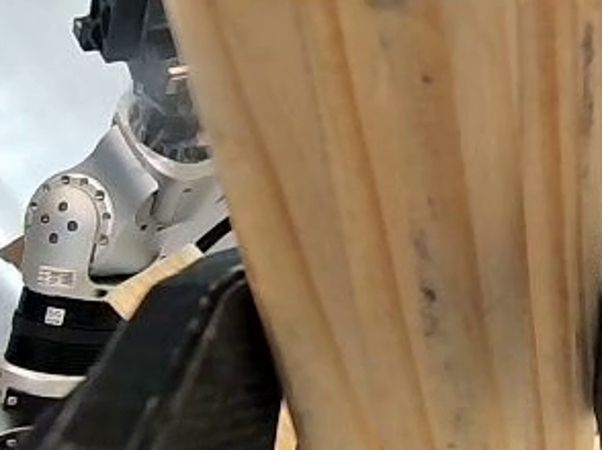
Of point 269,348 and point 56,326, the one sitting further away is point 56,326.
The straight-line distance between point 463,275 and point 498,350 is 1.2 cm.
In the real scene, point 56,326 and point 35,365 are separated by 2.3 cm, point to point.
